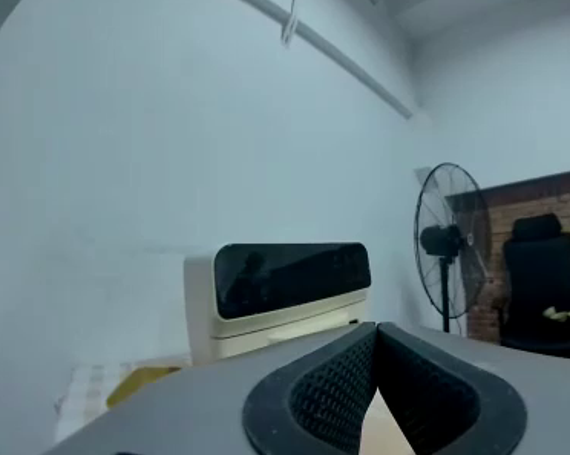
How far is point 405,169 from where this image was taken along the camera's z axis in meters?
1.487

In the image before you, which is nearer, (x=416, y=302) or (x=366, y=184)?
(x=366, y=184)

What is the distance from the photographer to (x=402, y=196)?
4.647 ft

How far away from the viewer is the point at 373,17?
4.470ft

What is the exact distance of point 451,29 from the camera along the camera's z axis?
54.43 inches

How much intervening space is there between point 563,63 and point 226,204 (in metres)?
2.389

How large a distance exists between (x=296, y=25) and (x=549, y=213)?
2.040m

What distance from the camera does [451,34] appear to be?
1387 millimetres

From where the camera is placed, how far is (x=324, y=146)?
104.4 cm

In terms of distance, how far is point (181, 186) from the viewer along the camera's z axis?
2.310 feet

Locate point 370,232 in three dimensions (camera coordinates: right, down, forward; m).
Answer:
(0.442, 0.028, 1.171)

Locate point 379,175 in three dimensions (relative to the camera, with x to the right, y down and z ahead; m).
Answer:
(0.548, -0.314, 1.277)

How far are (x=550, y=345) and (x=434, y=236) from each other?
0.877 m

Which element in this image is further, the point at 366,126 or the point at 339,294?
the point at 366,126

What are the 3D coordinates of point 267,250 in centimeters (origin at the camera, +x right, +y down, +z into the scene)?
(-2.1, 2.7, 28.0)

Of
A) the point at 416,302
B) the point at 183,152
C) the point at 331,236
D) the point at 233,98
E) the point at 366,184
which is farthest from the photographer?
the point at 416,302

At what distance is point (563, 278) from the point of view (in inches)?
29.28

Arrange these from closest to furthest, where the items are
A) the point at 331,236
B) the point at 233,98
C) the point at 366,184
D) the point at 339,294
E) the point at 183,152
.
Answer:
the point at 339,294 < the point at 183,152 < the point at 233,98 < the point at 331,236 < the point at 366,184

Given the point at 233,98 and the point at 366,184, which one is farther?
the point at 366,184

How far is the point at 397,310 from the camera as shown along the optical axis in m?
1.239

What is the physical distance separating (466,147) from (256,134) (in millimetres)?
1589

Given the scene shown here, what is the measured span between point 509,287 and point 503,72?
1.737 meters

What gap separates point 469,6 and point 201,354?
286.5 cm
